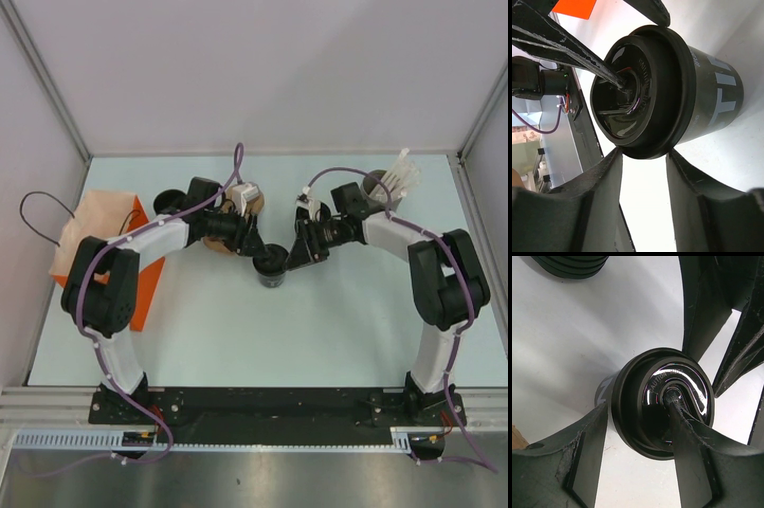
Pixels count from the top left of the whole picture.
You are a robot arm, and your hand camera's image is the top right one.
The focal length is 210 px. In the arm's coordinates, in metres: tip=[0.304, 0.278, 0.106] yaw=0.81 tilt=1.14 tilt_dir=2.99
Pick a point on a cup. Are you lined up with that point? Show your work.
Cup: at (706, 89)
Spot straight below the gripper: (716, 141)
Error right in the image ≈ 0.042 m, after correcting for the viewing angle (in raw pixels, the point is left of the landing spot)
Error up in the image ≈ 0.040 m
Image right, in the arm's axes = (cos(yaw), sin(yaw)) = (cos(0.81), sin(0.81)) = (0.689, 0.724)
Image up, in the arm's axes = (-sin(yaw), cos(yaw)) = (-0.724, 0.689)
Move = error right × image right + error up × image up = 0.042 × (0.689, 0.724) + 0.040 × (-0.724, 0.689) = (0.000, 0.058) m
New position = tip + move = (0.304, 0.278) + (0.000, 0.058) = (0.304, 0.336) m
Distance to move = √(0.000² + 0.058²) = 0.058 m
Lined up (within 0.02 m)? 0.058 ≥ 0.02, so no
